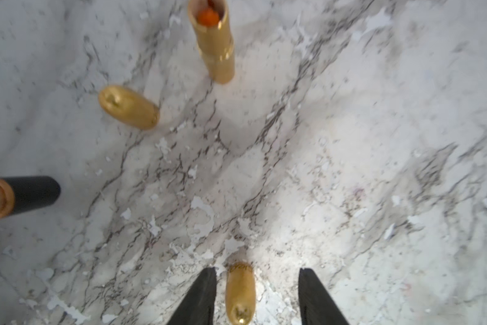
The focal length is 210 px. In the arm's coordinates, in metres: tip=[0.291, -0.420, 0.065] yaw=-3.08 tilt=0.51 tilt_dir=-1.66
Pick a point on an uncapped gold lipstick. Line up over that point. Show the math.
Uncapped gold lipstick: pixel (214, 34)
Spot straight below the gripper: (249, 241)
Gap right in the image: about -0.019 m
Gap up in the image: about 0.099 m
Image right, in the arm's axes = (cos(yaw), sin(yaw)) = (cos(-3.08), sin(-3.08)) = (-0.998, -0.062)
Image up, in the arm's axes = (-sin(yaw), cos(yaw)) = (0.062, -0.998)
Move = gap right * image right + gap up * image up = -0.019 * (-0.998, -0.062) + 0.099 * (0.062, -0.998) = (0.025, -0.098) m
Target = tip + move = (0.291, -0.420) + (0.025, -0.098) = (0.316, -0.518) m
Distance to move = sqrt(0.025^2 + (-0.098)^2) = 0.101 m
Lined up before the move (within 0.02 m)? 0.101 >= 0.02, so no
